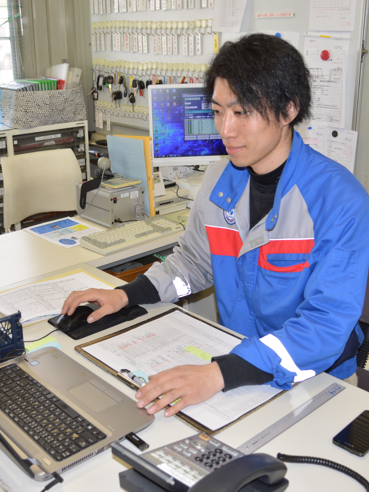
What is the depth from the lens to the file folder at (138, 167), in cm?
235.7
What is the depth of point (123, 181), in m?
2.202
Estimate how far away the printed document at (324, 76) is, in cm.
225.1
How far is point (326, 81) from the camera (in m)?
2.245
